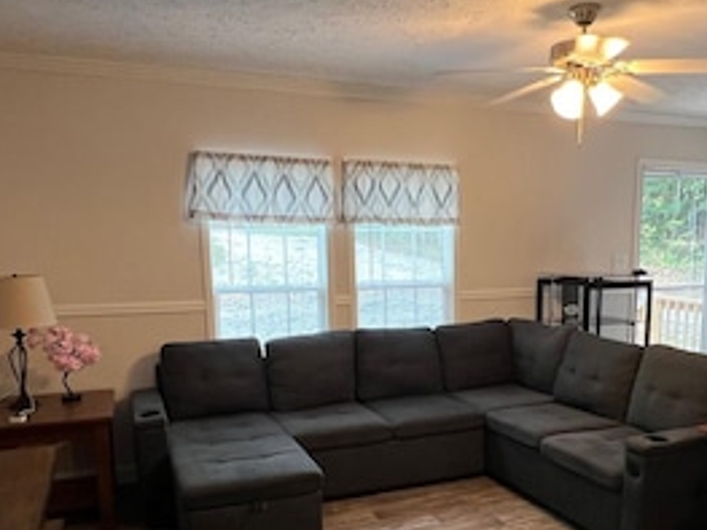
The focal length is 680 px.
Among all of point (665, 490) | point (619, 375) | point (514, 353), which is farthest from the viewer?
point (514, 353)

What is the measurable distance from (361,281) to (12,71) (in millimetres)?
2234

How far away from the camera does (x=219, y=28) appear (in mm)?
3322

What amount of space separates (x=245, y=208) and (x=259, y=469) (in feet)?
5.78

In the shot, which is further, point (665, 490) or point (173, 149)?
point (173, 149)

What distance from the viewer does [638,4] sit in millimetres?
2791

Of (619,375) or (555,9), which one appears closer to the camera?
(555,9)

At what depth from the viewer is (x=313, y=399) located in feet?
13.4

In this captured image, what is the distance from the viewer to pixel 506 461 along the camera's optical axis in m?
3.74

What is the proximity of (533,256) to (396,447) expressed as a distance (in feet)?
6.62

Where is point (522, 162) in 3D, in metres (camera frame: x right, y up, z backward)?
(1.26, 0.71, -4.96)

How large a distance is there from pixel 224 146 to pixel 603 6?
7.51 ft

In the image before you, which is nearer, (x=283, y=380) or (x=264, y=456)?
(x=264, y=456)

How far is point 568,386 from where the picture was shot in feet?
13.2

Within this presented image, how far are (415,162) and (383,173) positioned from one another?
26 cm

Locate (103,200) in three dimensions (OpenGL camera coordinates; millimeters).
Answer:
(-1359, 323, -4057)

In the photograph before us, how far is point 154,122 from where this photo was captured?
4.12 metres

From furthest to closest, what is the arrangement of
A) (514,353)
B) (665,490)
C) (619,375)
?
(514,353)
(619,375)
(665,490)

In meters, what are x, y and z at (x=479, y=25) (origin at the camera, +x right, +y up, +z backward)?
(0.59, 1.05, -3.15)

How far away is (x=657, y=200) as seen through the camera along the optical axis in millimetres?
5950

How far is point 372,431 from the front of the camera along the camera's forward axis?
371 cm

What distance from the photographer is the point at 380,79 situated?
4316 millimetres

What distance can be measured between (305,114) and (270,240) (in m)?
0.80
